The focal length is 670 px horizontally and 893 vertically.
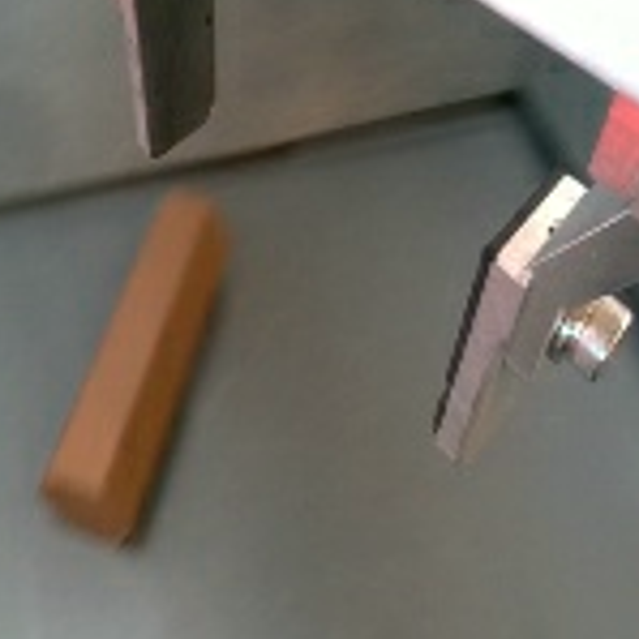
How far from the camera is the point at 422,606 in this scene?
0.711ft

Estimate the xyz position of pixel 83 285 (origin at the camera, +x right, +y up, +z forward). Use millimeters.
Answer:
(-96, 11, 269)

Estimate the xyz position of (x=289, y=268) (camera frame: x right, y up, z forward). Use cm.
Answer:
(-1.3, 1.6, 28.3)

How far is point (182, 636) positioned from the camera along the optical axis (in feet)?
0.667

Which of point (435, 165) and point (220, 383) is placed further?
point (435, 165)

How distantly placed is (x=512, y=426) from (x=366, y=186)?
107 millimetres

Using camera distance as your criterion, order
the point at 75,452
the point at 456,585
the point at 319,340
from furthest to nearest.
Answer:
1. the point at 319,340
2. the point at 456,585
3. the point at 75,452

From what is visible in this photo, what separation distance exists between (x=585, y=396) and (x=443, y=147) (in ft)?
0.371

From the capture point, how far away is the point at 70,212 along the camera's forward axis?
0.287 m

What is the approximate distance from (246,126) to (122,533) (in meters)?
0.154

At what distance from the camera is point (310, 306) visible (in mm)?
274

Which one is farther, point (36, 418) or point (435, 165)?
point (435, 165)

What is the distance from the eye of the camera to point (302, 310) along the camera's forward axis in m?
0.273

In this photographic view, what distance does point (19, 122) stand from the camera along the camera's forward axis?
0.905 ft

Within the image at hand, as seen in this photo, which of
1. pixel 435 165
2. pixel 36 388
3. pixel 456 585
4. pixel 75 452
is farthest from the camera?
pixel 435 165

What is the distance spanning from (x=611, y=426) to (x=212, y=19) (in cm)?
18.6

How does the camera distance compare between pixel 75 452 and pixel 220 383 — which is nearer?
pixel 75 452

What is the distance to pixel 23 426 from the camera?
0.234 metres

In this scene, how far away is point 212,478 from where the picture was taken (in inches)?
9.13

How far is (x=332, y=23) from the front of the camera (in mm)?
310

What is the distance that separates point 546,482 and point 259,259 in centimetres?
13.0

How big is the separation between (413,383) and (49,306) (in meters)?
0.146

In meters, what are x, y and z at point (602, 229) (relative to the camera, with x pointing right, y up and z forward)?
(0.041, 0.010, 0.101)
